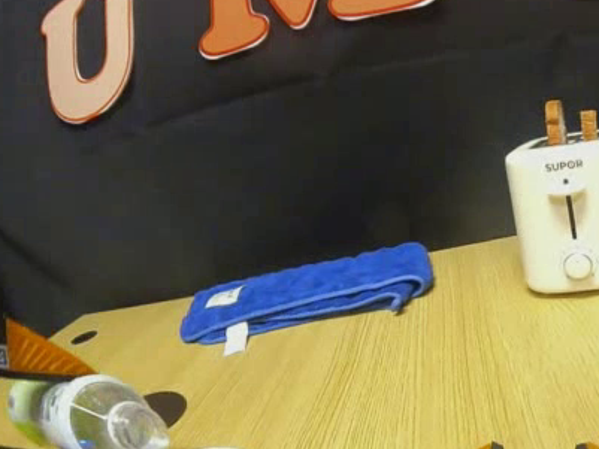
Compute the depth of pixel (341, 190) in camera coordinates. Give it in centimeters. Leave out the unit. 78.0
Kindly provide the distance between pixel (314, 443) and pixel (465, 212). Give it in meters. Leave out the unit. 0.521
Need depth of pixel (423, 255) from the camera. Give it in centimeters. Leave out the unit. 72.4
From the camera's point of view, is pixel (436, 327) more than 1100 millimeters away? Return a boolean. False
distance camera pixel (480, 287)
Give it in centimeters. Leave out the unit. 57.1
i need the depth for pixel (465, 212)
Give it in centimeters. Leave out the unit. 73.0
